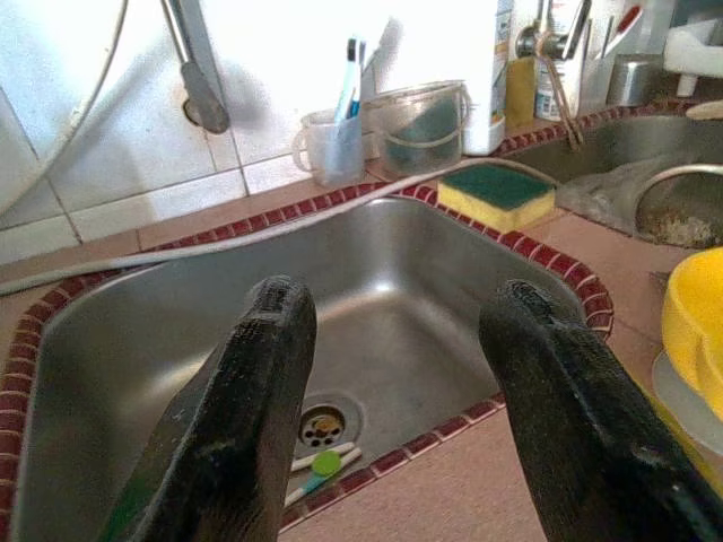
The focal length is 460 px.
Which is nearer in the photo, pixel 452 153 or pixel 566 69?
pixel 452 153

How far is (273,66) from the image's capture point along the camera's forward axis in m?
0.51

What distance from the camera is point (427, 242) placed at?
0.52m

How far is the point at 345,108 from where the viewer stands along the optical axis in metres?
0.50

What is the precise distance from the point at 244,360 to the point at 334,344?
0.49m

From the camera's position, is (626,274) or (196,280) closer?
(626,274)

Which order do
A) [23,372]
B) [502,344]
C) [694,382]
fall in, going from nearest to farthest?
[502,344]
[694,382]
[23,372]

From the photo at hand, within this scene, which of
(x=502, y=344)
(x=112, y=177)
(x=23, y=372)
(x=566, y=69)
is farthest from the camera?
(x=566, y=69)

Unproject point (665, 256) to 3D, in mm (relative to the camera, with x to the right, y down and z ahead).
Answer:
(235, -7, 356)

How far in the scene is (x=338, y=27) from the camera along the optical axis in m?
0.52

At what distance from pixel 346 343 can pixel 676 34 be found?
2.204 feet

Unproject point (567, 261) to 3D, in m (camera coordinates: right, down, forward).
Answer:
(0.164, -0.004, 0.369)

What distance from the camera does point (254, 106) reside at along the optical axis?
0.52 metres

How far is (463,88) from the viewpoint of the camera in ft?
1.82

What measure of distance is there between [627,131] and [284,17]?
548mm

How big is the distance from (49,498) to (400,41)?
1.852 feet

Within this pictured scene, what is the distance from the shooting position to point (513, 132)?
2.142ft

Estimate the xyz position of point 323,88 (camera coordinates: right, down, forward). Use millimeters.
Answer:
(-50, -213, 546)

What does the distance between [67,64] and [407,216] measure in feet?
1.20

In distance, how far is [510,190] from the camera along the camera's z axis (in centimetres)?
43.5

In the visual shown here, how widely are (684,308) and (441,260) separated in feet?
1.00

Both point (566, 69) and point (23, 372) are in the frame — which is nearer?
point (23, 372)

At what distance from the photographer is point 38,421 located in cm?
30.3
